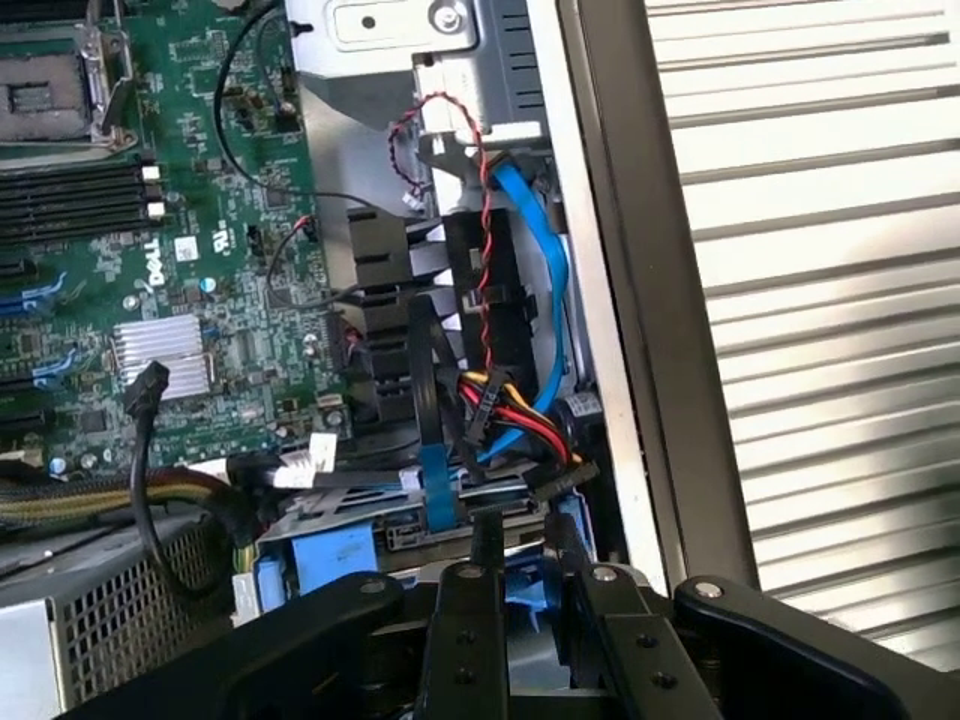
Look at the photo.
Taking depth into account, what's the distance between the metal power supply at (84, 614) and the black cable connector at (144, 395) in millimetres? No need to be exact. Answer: 102 millimetres or so.
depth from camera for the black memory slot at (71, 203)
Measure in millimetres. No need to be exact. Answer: It's about 326 millimetres away.
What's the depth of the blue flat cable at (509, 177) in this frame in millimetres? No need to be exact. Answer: 224 millimetres or so.
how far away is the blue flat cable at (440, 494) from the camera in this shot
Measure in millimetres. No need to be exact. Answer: Close to 173 millimetres.
